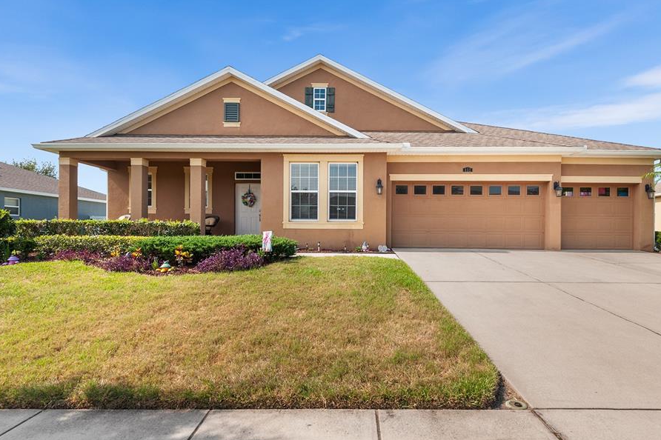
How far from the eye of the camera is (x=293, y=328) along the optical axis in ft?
14.4

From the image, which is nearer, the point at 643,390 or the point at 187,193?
the point at 643,390

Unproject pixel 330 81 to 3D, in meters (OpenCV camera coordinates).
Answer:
(0.02, -6.09, 14.76)

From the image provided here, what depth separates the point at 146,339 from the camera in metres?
4.19

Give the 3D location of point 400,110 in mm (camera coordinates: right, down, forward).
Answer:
(3133, -4865, 14699)

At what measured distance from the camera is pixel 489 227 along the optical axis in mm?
12000

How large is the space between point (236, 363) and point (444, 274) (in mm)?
5459

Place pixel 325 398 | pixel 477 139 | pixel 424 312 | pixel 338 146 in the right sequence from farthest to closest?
pixel 477 139
pixel 338 146
pixel 424 312
pixel 325 398

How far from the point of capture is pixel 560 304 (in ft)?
18.1

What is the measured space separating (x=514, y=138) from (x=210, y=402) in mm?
14055

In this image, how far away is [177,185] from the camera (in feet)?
45.0

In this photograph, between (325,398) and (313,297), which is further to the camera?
(313,297)

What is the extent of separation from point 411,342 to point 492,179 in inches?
383

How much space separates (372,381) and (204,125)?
11.5m

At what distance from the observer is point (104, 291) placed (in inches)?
235

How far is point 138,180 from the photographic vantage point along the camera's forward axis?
11.7 m

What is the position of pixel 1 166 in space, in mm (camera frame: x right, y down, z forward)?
(-21895, -3578, 23647)

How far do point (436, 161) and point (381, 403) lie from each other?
34.3ft

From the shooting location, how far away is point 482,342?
4103 millimetres

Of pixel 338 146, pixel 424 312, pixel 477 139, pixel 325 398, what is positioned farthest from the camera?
pixel 477 139

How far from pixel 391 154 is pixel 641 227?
9595 mm

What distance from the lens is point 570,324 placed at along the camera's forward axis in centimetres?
463

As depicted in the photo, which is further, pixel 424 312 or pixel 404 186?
pixel 404 186
